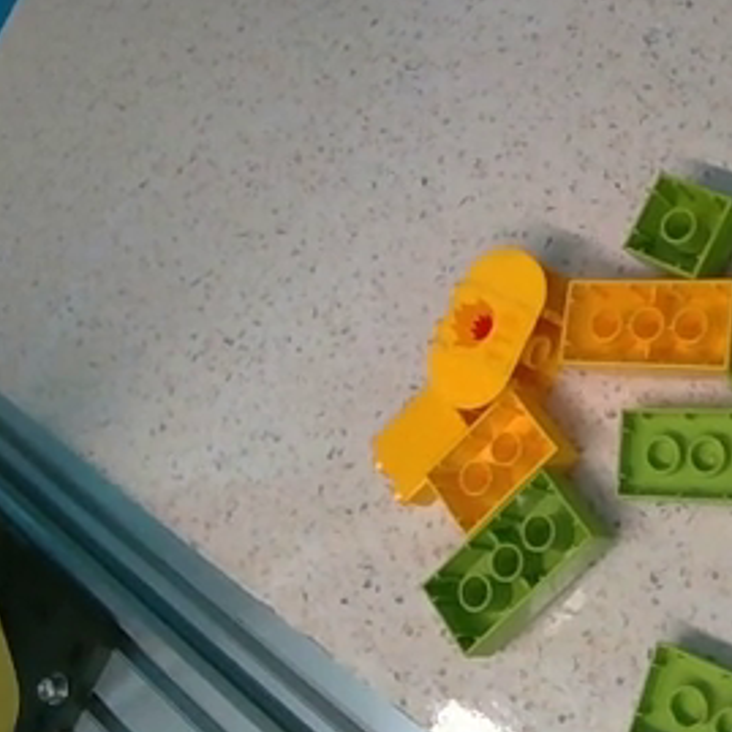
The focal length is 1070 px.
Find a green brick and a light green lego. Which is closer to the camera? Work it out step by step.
Green brick: pixel (722, 722), depth ≈ 33.4 cm
Light green lego: pixel (542, 537), depth ≈ 38.0 cm
Compare the depths: 33.4 < 38.0
Closer to the camera: green brick
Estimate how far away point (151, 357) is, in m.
0.523
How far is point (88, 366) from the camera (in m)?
0.544
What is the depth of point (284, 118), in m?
0.530
